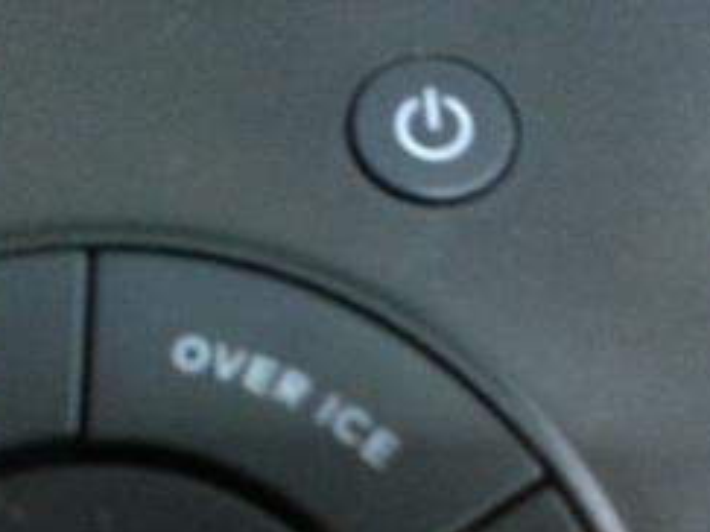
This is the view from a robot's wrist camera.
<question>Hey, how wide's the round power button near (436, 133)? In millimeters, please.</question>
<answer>12 millimeters</answer>
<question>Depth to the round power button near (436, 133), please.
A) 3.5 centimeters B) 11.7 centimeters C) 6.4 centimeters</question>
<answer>C</answer>
